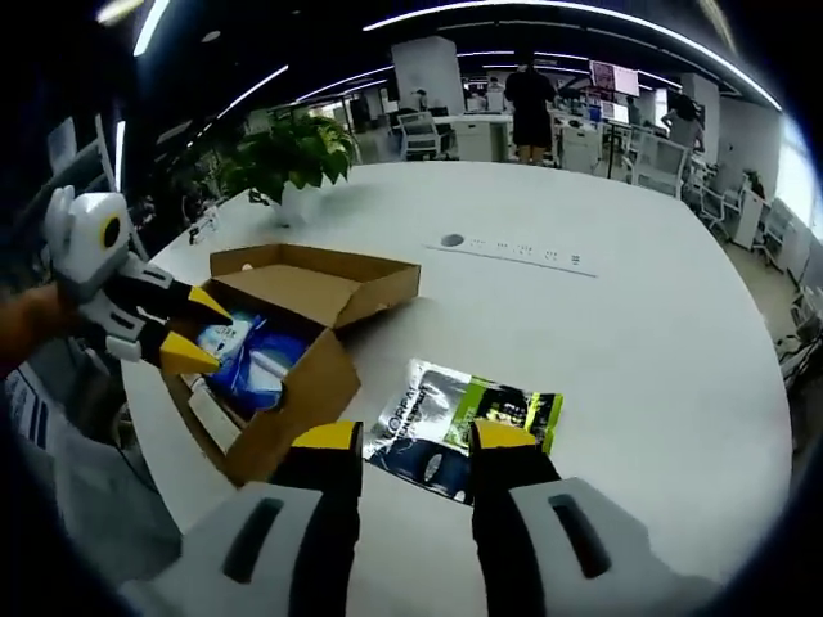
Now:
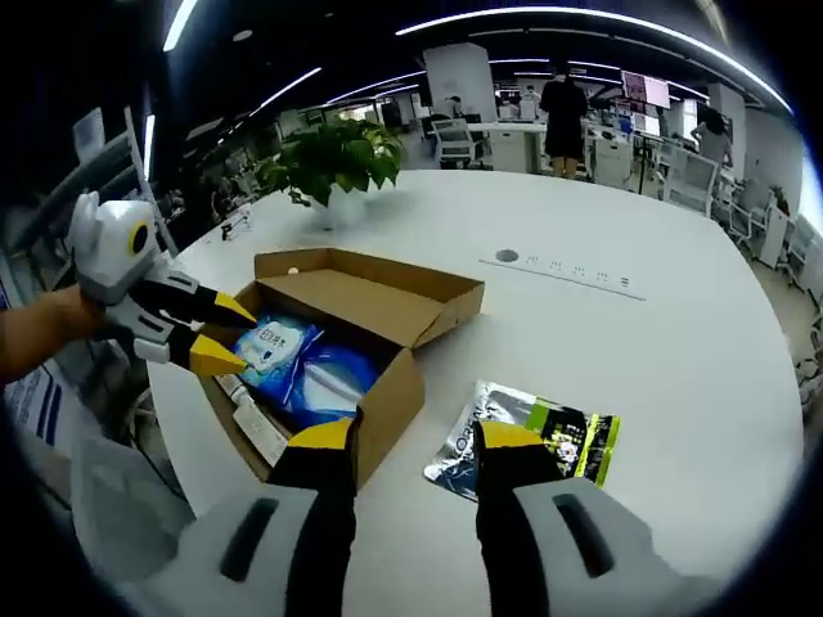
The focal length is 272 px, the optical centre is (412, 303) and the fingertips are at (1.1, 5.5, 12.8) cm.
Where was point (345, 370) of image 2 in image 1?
[282, 354]
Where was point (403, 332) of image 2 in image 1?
[327, 313]
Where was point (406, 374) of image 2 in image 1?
[333, 355]
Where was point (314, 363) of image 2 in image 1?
[258, 349]
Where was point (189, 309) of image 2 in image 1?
[162, 305]
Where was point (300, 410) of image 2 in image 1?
[244, 393]
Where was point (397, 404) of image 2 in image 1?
[326, 385]
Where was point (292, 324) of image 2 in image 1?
[243, 316]
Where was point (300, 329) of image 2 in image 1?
[248, 320]
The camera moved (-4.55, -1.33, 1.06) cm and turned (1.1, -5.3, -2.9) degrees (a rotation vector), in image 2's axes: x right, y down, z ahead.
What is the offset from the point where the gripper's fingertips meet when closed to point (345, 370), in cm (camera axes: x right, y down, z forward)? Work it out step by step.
Same point in image 1: (282, 354)
Lens distortion: too large to triangulate
Estimated depth ≈ 24.8 cm
Right of the camera ≈ -6.4 cm
Down from the camera ≈ 6.4 cm
From the fingertips = (right, down, depth) - fingertips = (-6.4, 6.4, 24.8) - (1.1, 5.5, 12.8) = (-7.5, 0.9, 12.0) cm
Between the fingers? no
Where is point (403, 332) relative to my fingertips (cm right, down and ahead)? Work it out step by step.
Same point in image 1: (327, 313)
Lens distortion: small
With the camera's turn undone = (327, 313) rotated by (-1.1, 5.3, 2.9) degrees = (353, 314)
Parallax in x = 353 - 403 = -50 px
Pixels from centre = 353 - 412 = -59 px
Depth = (focal length × move right - pixels from centre × move ahead) / parallax = (272 × (-4.55) - (-59) × 1.06) / (-50) = (-1237.6 - (-62.54)) / (-50) = -1175.06 / (-50) = 23.5 cm
Right of the camera = (x - centre x) × depth / focal length = (403 - 412) × 23.5 / 272 = -0.8 cm
Down from the camera = (y - centre y) × depth / focal length = (332 - 303) × 23.5 / 272 = 2.5 cm
From the fingertips = (right, down, depth) - fingertips = (-0.8, 2.5, 23.5) - (1.1, 5.5, 12.8) = (-1.9, -3.0, 10.7) cm
Between the fingers? no
